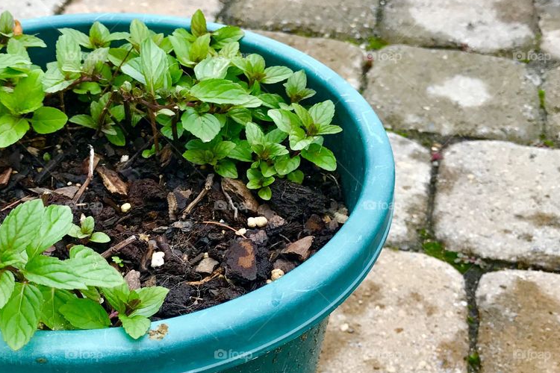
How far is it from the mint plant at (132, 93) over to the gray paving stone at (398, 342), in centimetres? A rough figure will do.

Around 34 centimetres.

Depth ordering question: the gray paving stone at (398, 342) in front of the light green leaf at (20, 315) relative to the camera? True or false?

False

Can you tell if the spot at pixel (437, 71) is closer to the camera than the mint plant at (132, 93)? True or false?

False

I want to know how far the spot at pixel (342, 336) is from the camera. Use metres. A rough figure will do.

Close to 0.91 metres.

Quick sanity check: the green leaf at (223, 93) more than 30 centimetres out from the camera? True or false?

True

